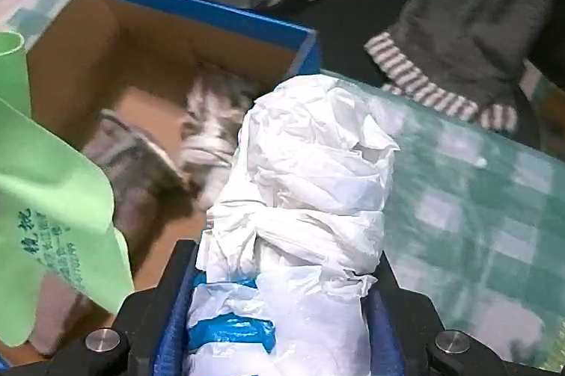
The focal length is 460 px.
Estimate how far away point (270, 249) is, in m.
0.114
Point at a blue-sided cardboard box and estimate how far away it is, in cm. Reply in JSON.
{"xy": [123, 48], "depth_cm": 44.5}
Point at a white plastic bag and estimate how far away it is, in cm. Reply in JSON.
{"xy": [278, 355], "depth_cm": 9.1}
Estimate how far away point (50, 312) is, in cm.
31.5
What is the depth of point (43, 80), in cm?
36.9
